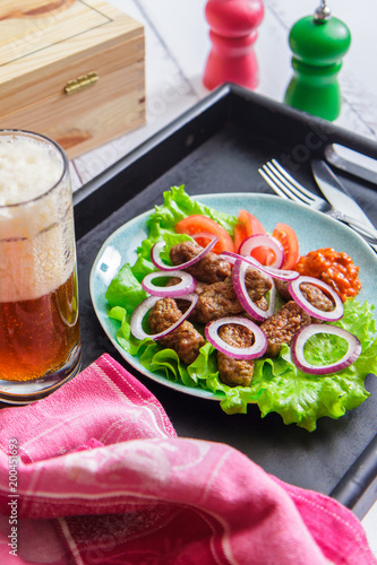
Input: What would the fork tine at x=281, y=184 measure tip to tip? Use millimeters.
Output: 49 millimeters
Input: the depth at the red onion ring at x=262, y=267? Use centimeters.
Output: 75.2 centimeters
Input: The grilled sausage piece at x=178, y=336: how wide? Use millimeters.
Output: 25 millimeters
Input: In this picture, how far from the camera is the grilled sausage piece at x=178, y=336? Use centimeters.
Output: 71.3 centimeters
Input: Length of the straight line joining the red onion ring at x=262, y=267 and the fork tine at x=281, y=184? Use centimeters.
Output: 13.9 centimeters
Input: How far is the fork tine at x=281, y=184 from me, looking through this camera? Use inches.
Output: 34.2 inches
